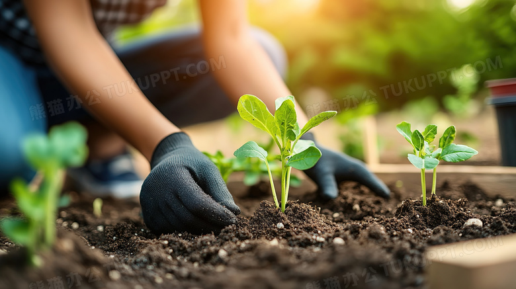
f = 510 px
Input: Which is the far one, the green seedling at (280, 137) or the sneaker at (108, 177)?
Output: sneaker
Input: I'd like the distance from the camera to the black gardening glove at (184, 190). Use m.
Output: 0.60
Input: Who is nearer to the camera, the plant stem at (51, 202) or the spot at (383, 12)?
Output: plant stem at (51, 202)
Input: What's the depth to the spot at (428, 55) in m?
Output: 1.69
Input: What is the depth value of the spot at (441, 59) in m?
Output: 1.66
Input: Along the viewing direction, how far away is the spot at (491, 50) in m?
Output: 1.45
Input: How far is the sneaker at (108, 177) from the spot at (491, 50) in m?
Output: 1.11
